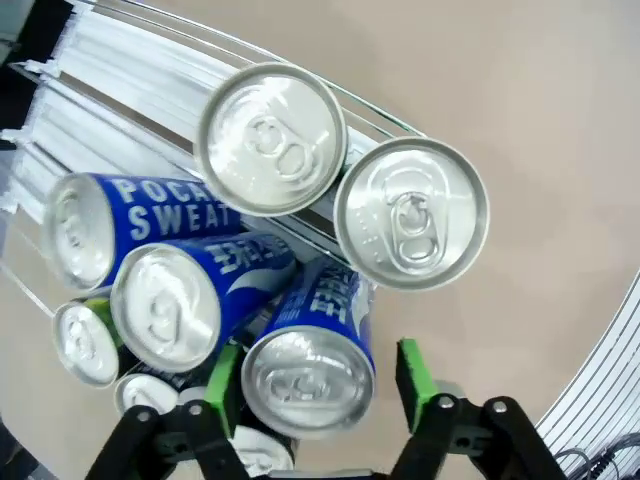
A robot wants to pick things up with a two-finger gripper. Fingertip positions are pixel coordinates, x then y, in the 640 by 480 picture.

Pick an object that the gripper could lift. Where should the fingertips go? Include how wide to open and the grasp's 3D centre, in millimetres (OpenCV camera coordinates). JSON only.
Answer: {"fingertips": [[308, 244], [381, 107]], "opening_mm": 64, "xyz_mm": [10, -27, 143]}

